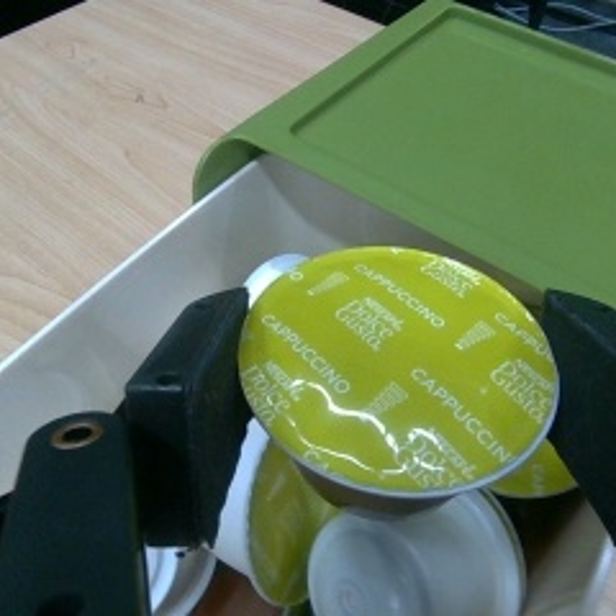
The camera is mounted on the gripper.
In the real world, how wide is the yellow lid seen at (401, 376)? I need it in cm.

4.6

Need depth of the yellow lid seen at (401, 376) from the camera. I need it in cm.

7.9

